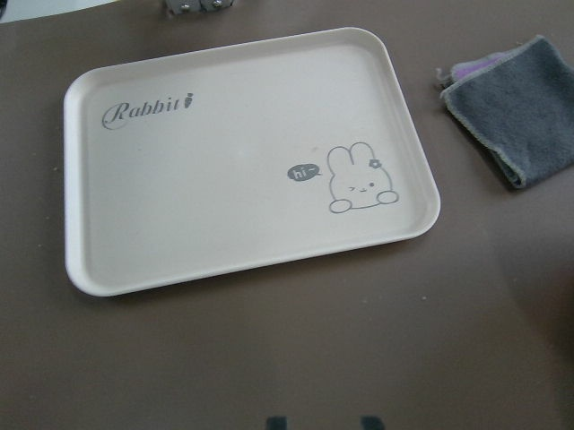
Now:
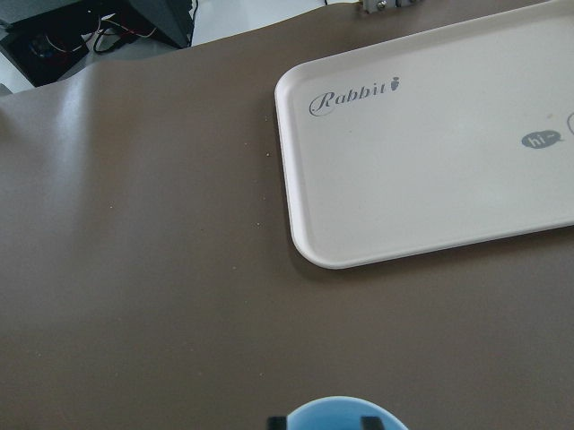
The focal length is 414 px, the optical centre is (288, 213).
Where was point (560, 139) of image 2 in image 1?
[318, 173]
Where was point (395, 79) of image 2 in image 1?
[190, 95]
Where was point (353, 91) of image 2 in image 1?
[148, 104]
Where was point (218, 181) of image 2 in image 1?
[0, 197]
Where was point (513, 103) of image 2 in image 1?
[288, 133]
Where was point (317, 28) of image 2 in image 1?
[122, 23]
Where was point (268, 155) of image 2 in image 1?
[55, 170]
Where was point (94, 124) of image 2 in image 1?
out of view
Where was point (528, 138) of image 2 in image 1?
[293, 170]
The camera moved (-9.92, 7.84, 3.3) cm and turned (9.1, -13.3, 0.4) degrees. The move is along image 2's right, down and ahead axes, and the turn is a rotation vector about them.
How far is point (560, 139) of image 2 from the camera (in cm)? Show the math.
In image 1: (318, 173)
Lens distortion: small
Corrected for the turn = (318, 173) rotated by (-9.1, 13.3, -0.4) degrees = (418, 238)
Disparity in x = 418 - 560 = -142 px
Pixels from centre = 418 - 288 = 130 px
Depth = (focal length * move right - pixels from centre * move ahead) / disparity = (414 * (-9.92) - 130 * 3.3) / (-142) = (-4106.88 - 429) / (-142) = -4535.88 / (-142) = 31.9 cm
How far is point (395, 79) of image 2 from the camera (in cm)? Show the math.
In image 1: (190, 95)
Lens distortion: small
Corrected for the turn = (190, 95) rotated by (-9.1, 13.3, -0.4) degrees = (289, 166)
Disparity in x = 289 - 395 = -106 px
Pixels from centre = 289 - 288 = 1 px
Depth = (focal length * move right - pixels from centre * move ahead) / disparity = (414 * (-9.92) - 1 * 3.3) / (-106) = (-4106.88 - 3.3) / (-106) = -4110.18 / (-106) = 38.8 cm
